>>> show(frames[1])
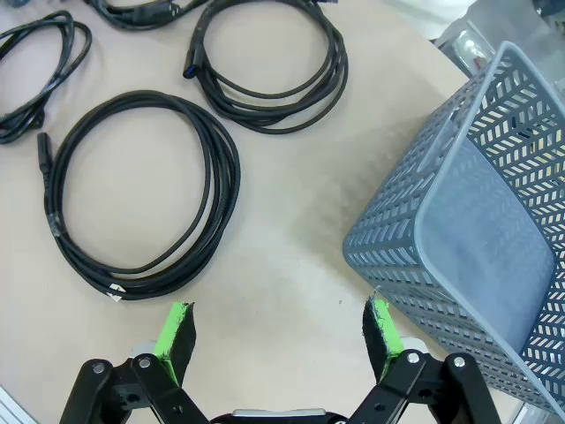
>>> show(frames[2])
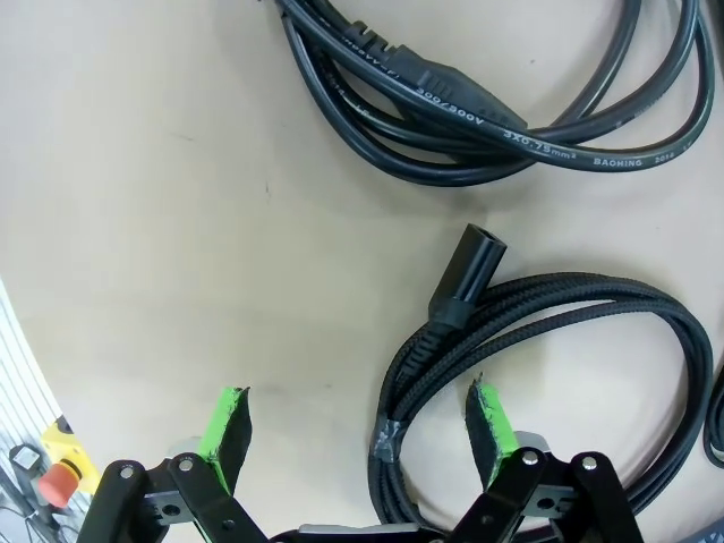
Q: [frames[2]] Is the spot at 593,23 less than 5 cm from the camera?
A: No
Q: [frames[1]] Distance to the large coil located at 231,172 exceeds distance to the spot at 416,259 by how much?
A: It's 10.3 cm farther away.
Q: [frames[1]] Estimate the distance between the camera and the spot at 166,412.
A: That's 7.1 cm.
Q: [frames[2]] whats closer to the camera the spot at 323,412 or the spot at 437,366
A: Closer: the spot at 437,366
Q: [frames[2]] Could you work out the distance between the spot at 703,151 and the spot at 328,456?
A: Approximately 20.3 cm.
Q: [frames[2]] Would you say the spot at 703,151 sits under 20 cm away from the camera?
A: Yes
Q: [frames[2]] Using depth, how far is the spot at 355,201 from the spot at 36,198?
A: Around 14.1 cm.
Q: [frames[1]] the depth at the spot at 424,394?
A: Estimated at 8.8 cm.
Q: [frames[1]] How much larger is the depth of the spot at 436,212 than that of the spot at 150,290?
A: 6.2 cm behind.
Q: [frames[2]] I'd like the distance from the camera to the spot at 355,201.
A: Around 13.2 cm.
